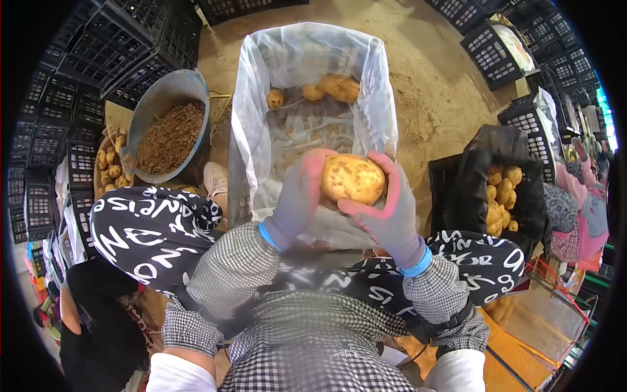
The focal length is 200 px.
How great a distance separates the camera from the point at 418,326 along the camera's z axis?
0.270m

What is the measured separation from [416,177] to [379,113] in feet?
1.288

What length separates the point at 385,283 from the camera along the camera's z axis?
0.344 metres

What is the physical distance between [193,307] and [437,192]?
0.782 meters

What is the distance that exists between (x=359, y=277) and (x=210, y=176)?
1.778 ft

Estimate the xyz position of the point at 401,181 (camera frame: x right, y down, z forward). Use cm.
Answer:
(10.9, -2.5, 24.4)

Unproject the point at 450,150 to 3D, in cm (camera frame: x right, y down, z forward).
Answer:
(56.2, -20.8, 69.8)

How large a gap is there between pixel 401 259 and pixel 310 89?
1.857 ft

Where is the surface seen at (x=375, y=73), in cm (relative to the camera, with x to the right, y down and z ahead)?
(13.7, -29.9, 39.3)

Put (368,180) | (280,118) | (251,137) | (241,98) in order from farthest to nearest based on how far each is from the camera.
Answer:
1. (280,118)
2. (251,137)
3. (241,98)
4. (368,180)

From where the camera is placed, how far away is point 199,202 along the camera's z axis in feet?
1.169

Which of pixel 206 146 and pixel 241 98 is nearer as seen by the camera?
pixel 241 98

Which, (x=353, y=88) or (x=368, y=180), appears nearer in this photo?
(x=368, y=180)

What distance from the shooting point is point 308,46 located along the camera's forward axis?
0.400 m

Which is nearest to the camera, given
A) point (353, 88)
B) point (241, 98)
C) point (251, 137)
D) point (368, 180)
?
point (368, 180)

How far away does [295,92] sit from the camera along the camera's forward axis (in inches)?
25.43

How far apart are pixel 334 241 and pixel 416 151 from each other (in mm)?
532

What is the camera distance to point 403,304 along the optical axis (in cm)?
32.8

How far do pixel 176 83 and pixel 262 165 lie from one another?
530 millimetres

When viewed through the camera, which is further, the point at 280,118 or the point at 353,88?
the point at 280,118

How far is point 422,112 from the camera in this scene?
701 mm

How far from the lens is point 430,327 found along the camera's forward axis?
0.848 ft

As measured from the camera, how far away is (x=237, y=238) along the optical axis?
25.7 cm
